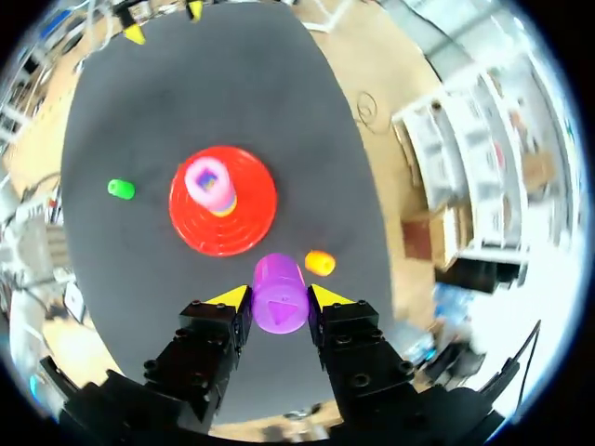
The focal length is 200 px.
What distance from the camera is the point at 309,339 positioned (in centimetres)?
34.0

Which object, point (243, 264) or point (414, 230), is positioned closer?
point (243, 264)

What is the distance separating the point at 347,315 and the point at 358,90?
5.405ft

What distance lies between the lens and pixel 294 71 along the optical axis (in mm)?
334

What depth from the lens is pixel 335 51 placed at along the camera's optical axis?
120.3cm

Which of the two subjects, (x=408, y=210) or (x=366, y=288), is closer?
(x=366, y=288)

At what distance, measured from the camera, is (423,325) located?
1.430m

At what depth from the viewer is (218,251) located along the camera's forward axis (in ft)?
0.932

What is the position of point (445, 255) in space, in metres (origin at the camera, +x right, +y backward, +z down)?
(1.042, -0.957, 0.249)

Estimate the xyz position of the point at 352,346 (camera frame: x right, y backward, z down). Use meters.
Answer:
(0.026, -0.062, 0.051)

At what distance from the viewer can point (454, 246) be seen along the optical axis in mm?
979

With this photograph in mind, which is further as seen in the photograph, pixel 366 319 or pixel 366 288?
pixel 366 288

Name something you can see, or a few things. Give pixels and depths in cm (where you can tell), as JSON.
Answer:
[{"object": "pink cylinder", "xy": [206, 179]}, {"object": "orange cylinder", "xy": [321, 263], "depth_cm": 29.4}, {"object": "green cylinder", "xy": [119, 189], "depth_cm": 22.0}, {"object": "purple cylinder", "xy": [280, 294], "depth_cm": 9.3}]

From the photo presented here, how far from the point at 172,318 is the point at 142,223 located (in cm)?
18.0

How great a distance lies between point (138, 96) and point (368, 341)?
497 millimetres

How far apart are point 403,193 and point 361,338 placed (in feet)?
5.047

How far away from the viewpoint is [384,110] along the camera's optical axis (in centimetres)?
128.9

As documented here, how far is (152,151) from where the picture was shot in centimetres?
27.7
